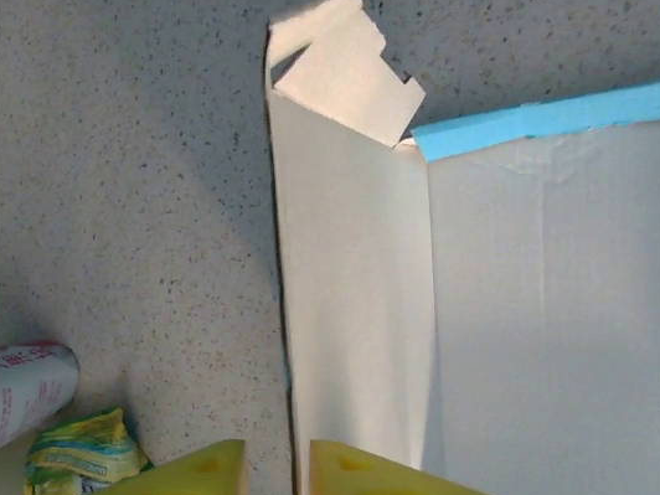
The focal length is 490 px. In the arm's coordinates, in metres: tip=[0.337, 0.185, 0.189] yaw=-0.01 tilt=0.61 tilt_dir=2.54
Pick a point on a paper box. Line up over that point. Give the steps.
Paper box: at (475, 264)
Spot straight below the gripper: (452, 314)
Error right in the image ≈ 0.010 m
Error up in the image ≈ 0.026 m
Image right, in the arm's axes = (cos(yaw), sin(yaw)) = (cos(-0.01), sin(-0.01)) = (1.000, -0.010)
Image up, in the arm's axes = (-sin(yaw), cos(yaw)) = (0.010, 1.000)
Move = error right × image right + error up × image up = 0.010 × (1.000, -0.010) + 0.026 × (0.010, 1.000) = (0.010, 0.026) m
New position = tip + move = (0.337, 0.185) + (0.010, 0.026) = (0.347, 0.211) m
Distance to move = √(0.010² + 0.026²) = 0.028 m
Lined up before moving (within 0.02 m)? 0.028 ≥ 0.02, so no
